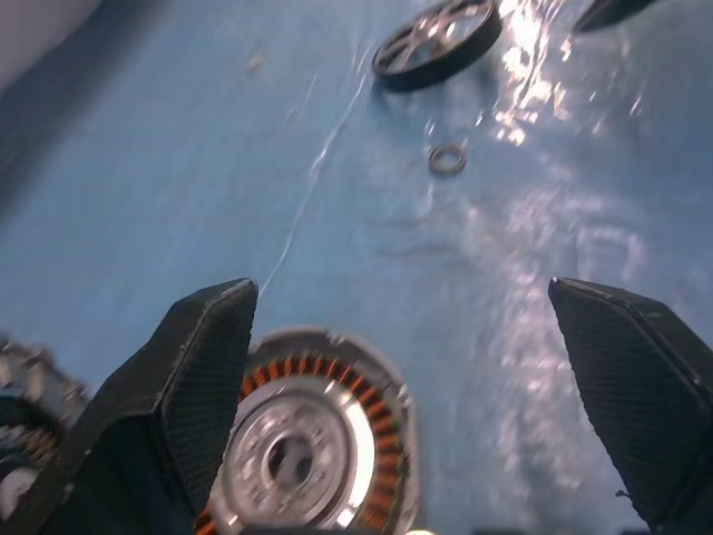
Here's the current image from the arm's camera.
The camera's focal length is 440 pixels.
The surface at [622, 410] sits 0.079 m from the camera.
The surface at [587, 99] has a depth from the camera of 0.238 m.
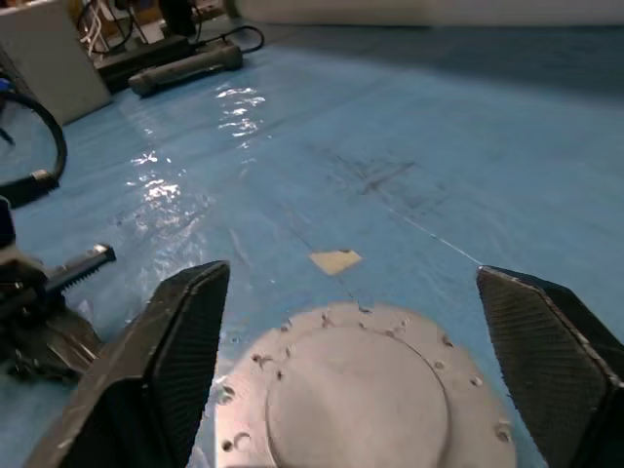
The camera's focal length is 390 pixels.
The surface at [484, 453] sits 0.108 m from the camera.
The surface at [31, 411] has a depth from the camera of 0.207 m.
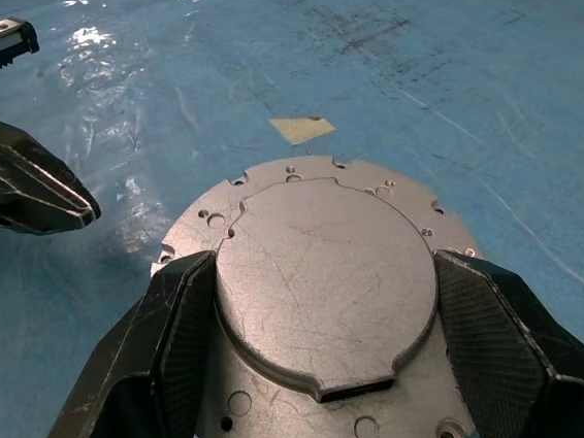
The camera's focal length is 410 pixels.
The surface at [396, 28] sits 0.270 m from the camera.
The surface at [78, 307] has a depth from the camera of 0.158 m.
